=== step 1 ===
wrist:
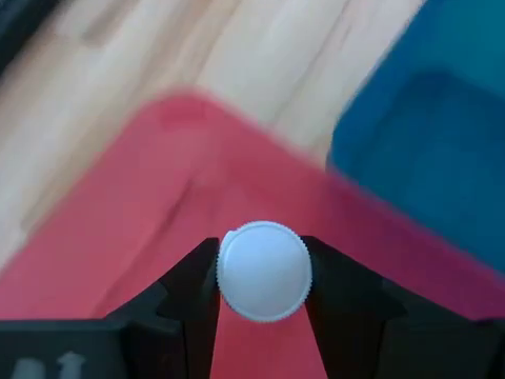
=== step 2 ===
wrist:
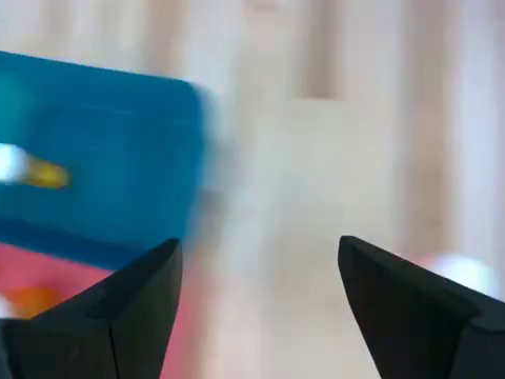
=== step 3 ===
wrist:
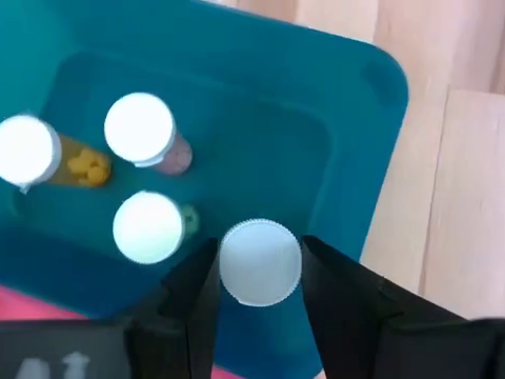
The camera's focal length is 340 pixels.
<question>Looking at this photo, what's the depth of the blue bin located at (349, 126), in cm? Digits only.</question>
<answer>17.5</answer>
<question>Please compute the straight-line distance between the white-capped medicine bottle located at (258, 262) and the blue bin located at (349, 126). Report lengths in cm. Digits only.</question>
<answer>10.1</answer>
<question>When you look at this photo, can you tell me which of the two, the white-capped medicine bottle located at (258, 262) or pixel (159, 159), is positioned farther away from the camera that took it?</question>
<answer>pixel (159, 159)</answer>
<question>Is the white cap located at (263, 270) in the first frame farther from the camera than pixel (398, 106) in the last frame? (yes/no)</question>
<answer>no</answer>
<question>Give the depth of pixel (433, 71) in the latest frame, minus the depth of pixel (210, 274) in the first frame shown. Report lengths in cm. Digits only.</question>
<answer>11.2</answer>
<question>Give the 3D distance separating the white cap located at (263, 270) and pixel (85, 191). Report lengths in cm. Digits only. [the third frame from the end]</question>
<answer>7.4</answer>
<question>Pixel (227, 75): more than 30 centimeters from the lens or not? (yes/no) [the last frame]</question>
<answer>no</answer>
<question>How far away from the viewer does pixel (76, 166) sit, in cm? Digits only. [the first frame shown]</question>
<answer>19.0</answer>
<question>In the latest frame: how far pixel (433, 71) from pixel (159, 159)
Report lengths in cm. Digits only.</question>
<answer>15.8</answer>
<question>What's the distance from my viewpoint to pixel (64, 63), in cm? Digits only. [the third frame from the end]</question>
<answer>21.2</answer>
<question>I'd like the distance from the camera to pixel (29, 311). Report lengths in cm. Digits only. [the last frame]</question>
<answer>18.3</answer>
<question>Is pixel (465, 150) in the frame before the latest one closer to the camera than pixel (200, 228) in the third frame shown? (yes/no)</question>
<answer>no</answer>
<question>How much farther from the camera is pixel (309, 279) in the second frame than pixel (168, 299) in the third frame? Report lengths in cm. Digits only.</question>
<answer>19.4</answer>
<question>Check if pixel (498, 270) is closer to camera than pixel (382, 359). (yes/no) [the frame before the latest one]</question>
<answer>no</answer>
